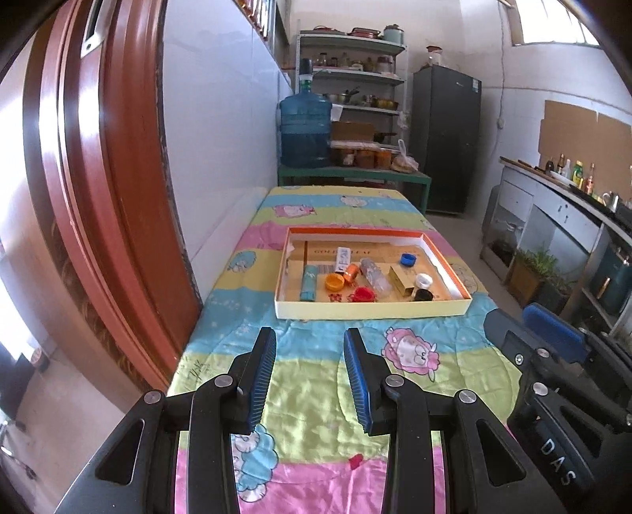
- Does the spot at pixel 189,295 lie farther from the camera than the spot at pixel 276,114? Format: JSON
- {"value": false}
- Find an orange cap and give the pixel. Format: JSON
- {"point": [334, 282]}
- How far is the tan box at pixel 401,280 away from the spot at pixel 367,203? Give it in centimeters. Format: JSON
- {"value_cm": 42.4}
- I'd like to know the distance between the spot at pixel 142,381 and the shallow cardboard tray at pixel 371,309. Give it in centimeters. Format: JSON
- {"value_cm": 47.3}
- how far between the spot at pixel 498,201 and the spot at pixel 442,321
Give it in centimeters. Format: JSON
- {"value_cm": 149.8}
